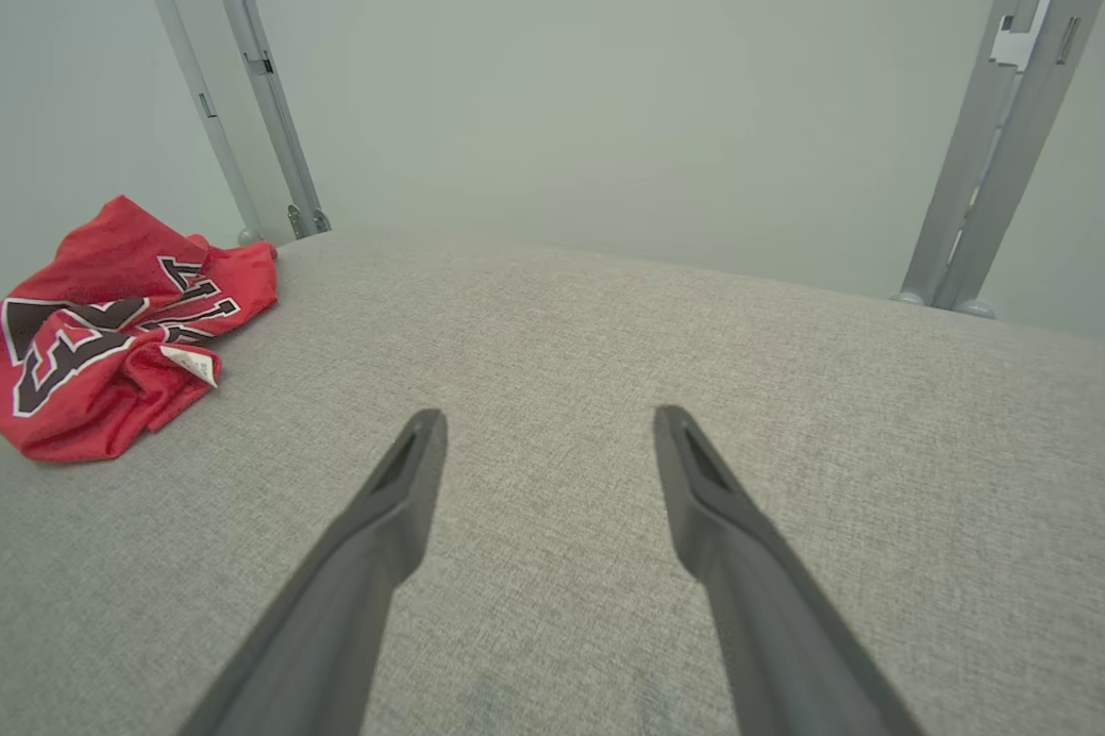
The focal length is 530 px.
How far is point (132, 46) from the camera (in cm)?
70.2
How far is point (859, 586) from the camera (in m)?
0.171
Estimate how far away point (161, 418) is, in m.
0.283
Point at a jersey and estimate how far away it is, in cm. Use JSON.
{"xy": [106, 351], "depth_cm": 27.2}
